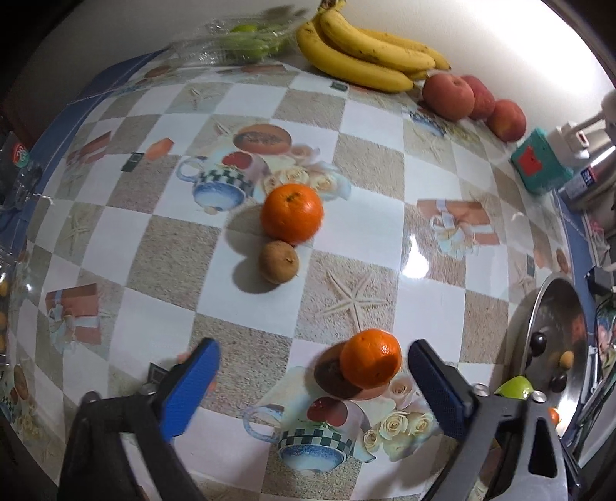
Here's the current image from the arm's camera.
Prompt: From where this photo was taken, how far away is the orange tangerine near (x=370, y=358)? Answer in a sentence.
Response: The z-distance from the camera to the orange tangerine near (x=370, y=358) is 4.6in.

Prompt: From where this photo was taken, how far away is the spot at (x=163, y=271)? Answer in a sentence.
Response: The z-distance from the camera to the spot at (x=163, y=271) is 5.7in.

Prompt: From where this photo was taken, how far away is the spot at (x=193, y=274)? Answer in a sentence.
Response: The z-distance from the camera to the spot at (x=193, y=274) is 5.8in.

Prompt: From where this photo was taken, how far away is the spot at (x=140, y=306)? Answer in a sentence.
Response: The z-distance from the camera to the spot at (x=140, y=306) is 5.4in.

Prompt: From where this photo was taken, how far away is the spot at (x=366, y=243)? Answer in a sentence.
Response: The z-distance from the camera to the spot at (x=366, y=243) is 6.7in.

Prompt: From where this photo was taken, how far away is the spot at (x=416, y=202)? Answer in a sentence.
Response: The z-distance from the camera to the spot at (x=416, y=202) is 7.3in.

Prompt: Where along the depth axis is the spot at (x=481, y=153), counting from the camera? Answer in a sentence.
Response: By my estimate, the spot at (x=481, y=153) is 8.9in from the camera.

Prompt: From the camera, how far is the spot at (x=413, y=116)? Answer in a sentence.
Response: The spot at (x=413, y=116) is at a depth of 8.6in.

